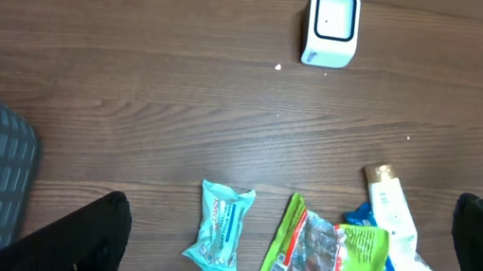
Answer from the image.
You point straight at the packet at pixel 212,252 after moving 0.102 m to the left and 0.293 m down.
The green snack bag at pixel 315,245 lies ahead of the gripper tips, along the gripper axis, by 0.236 m.
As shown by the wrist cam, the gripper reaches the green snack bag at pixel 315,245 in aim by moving down.
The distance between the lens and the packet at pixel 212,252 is 0.413 m.
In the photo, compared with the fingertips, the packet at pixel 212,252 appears lower.
